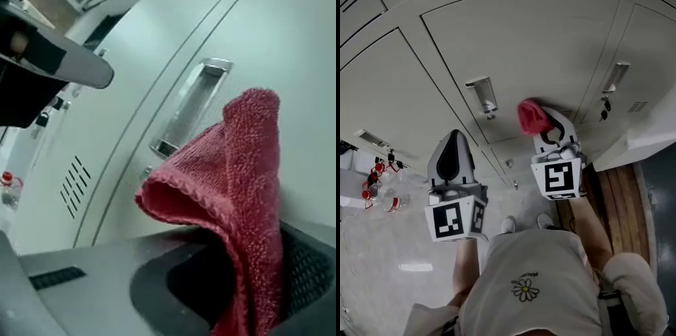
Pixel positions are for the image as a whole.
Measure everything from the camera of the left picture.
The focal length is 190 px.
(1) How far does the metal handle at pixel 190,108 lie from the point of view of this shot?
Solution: About 6.5 inches.
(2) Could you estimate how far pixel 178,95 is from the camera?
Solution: Maybe 7.1 inches.
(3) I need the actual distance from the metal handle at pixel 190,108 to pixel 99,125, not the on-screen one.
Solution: The distance is about 5.7 inches.
